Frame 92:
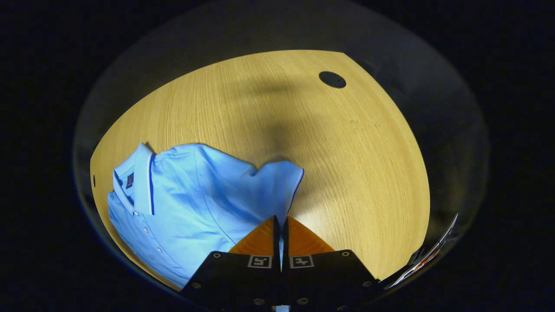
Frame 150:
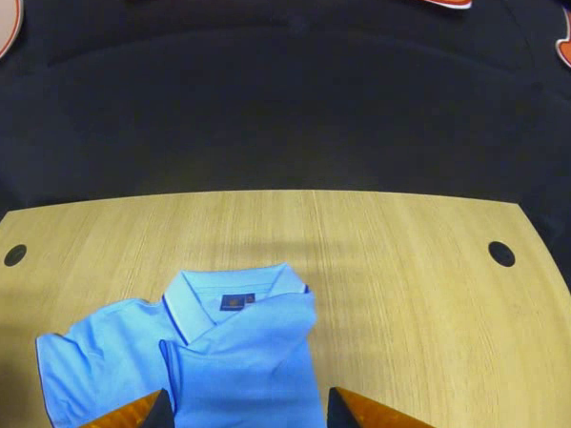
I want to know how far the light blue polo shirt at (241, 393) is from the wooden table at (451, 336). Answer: 0.262 metres
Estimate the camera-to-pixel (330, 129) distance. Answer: 0.423 metres
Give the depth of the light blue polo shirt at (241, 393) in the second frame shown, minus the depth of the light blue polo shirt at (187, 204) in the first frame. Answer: 0.103 metres
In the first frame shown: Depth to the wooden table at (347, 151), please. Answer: 0.177 metres
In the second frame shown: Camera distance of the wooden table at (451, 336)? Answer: 0.310 metres
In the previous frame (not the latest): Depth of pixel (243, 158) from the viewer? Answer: 0.169 metres
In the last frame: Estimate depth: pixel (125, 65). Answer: 0.296 metres
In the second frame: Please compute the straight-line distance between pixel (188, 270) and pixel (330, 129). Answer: 0.300 metres
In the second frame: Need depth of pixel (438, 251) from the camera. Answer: 0.425 metres
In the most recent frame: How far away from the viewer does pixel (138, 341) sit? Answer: 0.285 metres
